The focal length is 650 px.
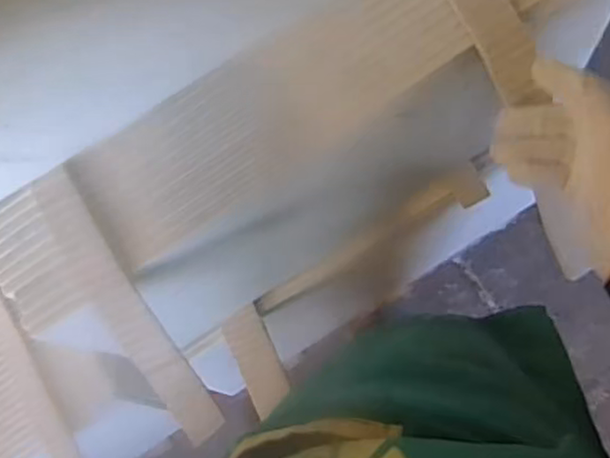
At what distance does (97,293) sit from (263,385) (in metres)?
0.34

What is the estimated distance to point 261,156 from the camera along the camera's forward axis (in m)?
0.56

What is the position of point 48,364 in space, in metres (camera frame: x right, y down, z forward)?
(-0.334, 0.176, 0.811)

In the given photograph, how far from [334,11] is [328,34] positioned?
0.02 meters

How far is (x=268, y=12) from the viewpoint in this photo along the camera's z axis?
1.700ft

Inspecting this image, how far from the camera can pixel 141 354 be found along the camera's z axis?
0.54m

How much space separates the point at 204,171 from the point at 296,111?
3.67 inches

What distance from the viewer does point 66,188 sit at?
0.53 m

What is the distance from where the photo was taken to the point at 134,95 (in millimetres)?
503

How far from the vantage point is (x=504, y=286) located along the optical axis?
1273 mm

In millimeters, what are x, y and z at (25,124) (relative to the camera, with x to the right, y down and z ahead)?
(-206, -77, 453)

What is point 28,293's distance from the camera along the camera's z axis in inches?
20.88

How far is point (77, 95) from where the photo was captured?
0.47m

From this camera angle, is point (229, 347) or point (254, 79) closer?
point (254, 79)

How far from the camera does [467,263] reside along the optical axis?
49.77 inches

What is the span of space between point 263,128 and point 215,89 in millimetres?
52

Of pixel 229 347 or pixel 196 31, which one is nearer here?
pixel 196 31

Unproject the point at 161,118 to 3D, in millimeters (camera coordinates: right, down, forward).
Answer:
(-120, -91, 523)

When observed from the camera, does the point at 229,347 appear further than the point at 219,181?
Yes

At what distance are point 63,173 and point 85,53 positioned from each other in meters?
0.12
